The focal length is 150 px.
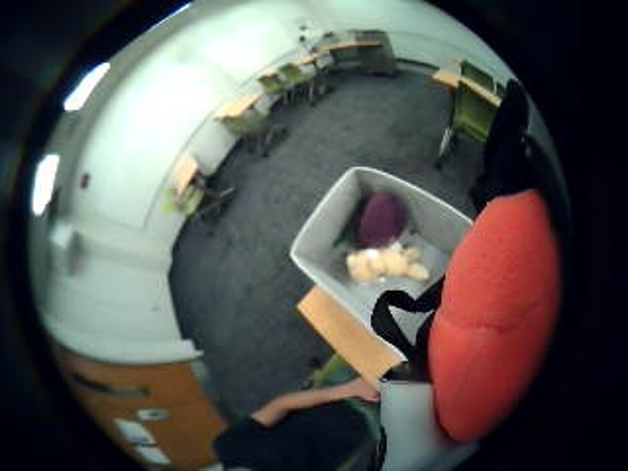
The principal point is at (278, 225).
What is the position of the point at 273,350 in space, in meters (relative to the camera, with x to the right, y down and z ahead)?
(-0.052, 1.217, 1.207)

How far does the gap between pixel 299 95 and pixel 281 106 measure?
437mm

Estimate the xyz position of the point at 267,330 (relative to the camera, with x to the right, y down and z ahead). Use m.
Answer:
(-0.111, 1.043, 1.309)

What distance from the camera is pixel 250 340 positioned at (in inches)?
54.13

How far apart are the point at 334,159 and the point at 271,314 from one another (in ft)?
5.66

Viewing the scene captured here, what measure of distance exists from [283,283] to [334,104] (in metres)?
2.57

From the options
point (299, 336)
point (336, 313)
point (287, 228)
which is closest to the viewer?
point (336, 313)

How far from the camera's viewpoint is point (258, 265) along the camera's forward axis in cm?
163.3

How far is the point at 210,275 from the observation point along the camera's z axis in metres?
2.06

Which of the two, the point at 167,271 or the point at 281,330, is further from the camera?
the point at 167,271

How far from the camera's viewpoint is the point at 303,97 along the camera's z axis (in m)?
2.35

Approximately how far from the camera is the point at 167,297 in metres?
2.40

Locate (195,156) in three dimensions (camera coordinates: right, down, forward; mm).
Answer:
(-1442, -1201, 2263)

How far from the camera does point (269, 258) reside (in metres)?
1.58

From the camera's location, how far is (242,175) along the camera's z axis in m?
2.41

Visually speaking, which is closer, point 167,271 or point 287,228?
point 287,228

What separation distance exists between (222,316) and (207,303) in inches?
15.88

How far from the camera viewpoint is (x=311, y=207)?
4.879ft

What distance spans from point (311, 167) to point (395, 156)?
0.90 m

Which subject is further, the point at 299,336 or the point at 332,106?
the point at 332,106

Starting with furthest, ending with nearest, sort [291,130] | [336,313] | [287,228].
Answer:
[291,130] > [287,228] > [336,313]

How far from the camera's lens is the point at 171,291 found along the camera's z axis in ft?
8.66

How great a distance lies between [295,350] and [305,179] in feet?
5.66
